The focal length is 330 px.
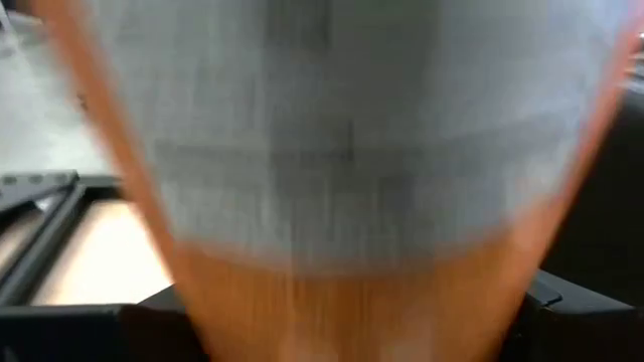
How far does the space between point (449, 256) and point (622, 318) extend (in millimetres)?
23

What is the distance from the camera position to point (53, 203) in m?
0.302

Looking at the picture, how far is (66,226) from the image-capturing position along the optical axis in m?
0.288

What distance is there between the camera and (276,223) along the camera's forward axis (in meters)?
0.052

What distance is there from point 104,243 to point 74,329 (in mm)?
299

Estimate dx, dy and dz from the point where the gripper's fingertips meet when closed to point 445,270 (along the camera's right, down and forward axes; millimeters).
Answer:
(10, -4, -54)

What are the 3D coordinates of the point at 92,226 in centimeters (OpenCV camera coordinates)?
(-21.4, 3.8, 29.6)

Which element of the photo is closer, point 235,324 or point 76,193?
point 235,324

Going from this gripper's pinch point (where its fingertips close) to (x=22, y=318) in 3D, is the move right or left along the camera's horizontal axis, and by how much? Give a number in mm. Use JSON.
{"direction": "left", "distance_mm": 43}

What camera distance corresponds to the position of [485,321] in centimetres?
6.1

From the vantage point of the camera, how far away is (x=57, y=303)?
23.3 cm

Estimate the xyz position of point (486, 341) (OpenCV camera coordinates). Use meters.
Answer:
(0.031, 0.030, 0.062)

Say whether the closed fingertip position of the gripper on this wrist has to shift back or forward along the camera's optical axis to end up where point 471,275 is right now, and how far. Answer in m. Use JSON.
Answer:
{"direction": "back", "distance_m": 0.053}

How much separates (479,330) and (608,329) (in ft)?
0.069

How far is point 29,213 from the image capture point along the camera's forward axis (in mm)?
301

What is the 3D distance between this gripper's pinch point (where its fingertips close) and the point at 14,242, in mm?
321

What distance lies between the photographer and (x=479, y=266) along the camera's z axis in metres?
0.057

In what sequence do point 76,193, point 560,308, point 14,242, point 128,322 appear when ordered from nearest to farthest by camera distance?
point 128,322 → point 560,308 → point 14,242 → point 76,193

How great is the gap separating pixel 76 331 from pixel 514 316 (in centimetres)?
6.9

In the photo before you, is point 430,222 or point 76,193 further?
point 76,193

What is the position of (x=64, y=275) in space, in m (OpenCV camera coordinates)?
(-0.204, 0.071, 0.253)

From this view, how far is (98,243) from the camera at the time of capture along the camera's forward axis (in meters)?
0.280

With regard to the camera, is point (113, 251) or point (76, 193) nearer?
point (113, 251)

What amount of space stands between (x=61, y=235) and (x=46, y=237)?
1.1cm

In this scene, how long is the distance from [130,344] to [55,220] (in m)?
0.330

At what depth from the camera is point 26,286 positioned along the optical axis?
0.767 ft

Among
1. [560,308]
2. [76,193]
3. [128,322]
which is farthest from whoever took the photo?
[76,193]
